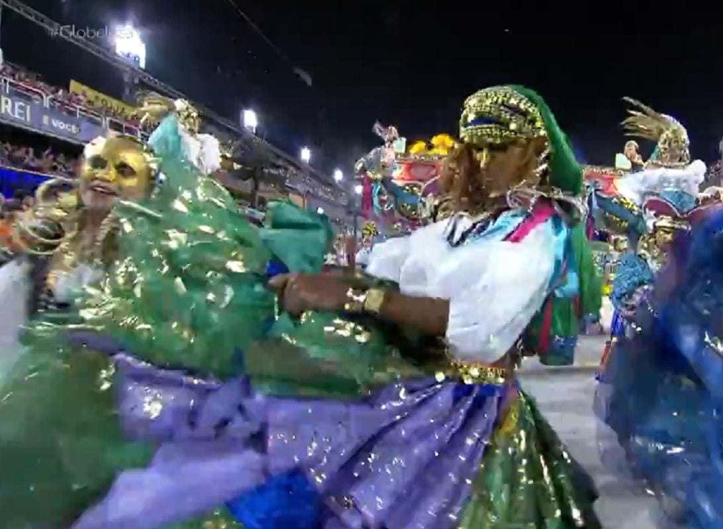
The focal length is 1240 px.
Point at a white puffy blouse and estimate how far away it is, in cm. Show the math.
Location: (475, 280)
Edges: (371, 256), (546, 295)
Apparent span = √((546 − 371)² + (295 − 256)²) = 179 px
True span ≈ 41.1 cm
Depth = focal length × true span / apparent span = 1240 × 41.1 / 179 = 284.7 cm
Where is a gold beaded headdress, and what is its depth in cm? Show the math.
Location: (524, 125)
Edges: (471, 96), (581, 171)
Apparent span = √((581 − 471)² + (171 − 96)²) = 133 px
True span ≈ 33.3 cm
Depth = focal length × true span / apparent span = 1240 × 33.3 / 133 = 310.5 cm
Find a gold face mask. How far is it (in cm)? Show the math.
Location: (115, 172)
Edges: (80, 194), (146, 153)
Apparent span = √((146 − 80)² + (194 − 153)²) = 78 px
True span ≈ 19.9 cm
Depth = focal length × true span / apparent span = 1240 × 19.9 / 78 = 316.4 cm
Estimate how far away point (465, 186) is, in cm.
320.6
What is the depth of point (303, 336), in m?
2.871
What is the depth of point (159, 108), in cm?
457.5
